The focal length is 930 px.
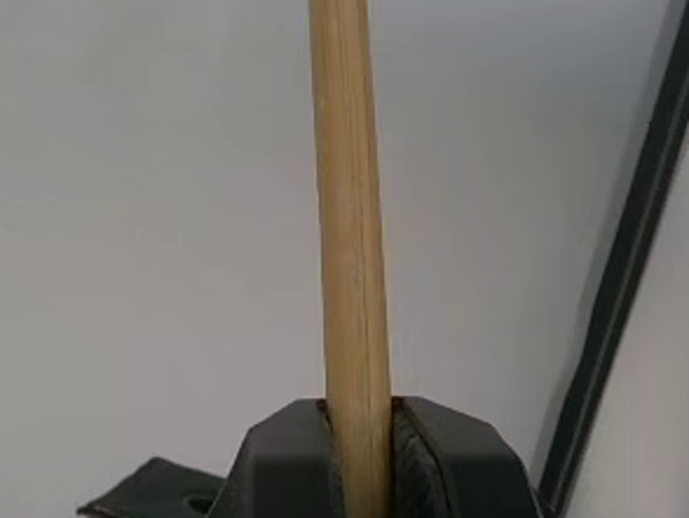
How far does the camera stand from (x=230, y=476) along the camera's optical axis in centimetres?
7.4

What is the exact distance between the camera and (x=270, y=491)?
69 mm

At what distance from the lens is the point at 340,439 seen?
3.56 inches

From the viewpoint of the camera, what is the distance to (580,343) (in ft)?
3.019

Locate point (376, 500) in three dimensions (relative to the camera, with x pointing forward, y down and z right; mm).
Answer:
(89, 24, 3)

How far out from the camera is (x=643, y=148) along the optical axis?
878 millimetres

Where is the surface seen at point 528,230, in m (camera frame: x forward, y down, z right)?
(0.862, -0.024, 0.165)

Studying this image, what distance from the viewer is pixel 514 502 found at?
0.071 m

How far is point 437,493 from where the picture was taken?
0.073m

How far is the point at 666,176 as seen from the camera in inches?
34.49

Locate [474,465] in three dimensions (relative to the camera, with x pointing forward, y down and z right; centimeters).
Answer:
(7.6, 1.7, 1.1)

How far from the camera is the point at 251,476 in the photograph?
0.071m
